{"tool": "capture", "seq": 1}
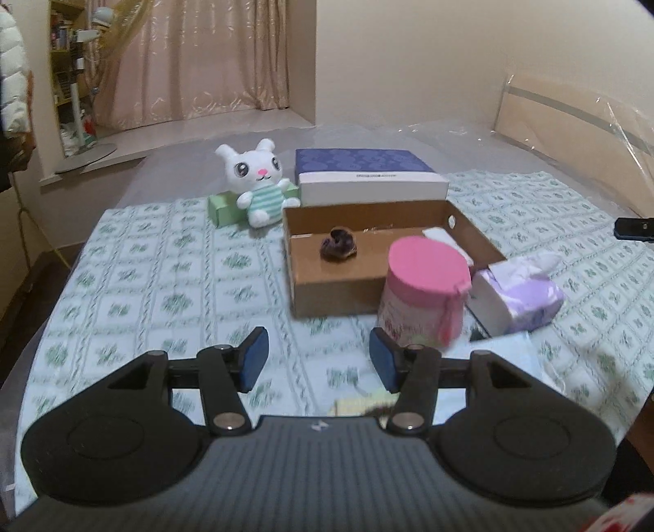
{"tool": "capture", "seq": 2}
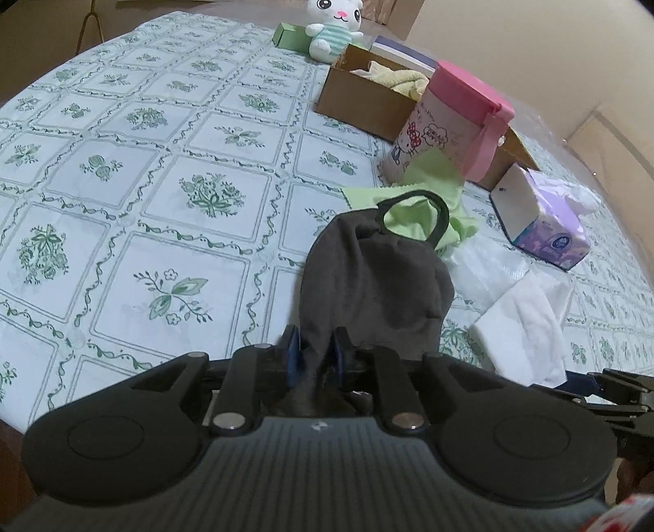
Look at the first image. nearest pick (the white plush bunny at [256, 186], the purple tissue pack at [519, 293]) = purple tissue pack
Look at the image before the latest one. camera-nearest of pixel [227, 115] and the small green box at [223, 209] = small green box at [223, 209]
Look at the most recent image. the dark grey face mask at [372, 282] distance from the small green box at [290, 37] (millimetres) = 554
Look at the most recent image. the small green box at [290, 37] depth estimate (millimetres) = 486
